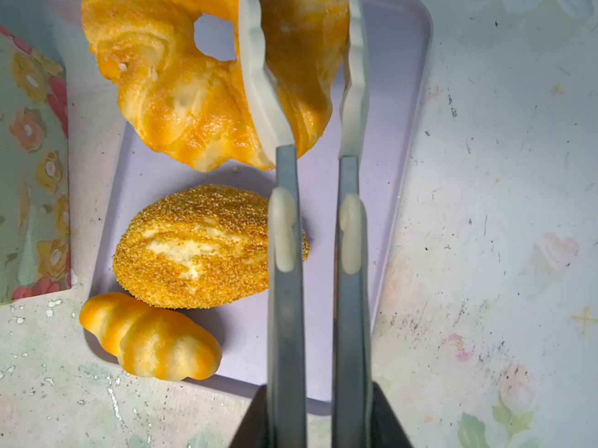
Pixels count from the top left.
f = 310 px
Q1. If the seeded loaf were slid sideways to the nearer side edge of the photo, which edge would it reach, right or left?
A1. Left

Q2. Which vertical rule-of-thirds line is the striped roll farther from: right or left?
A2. Right

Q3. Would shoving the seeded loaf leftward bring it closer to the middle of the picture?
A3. No

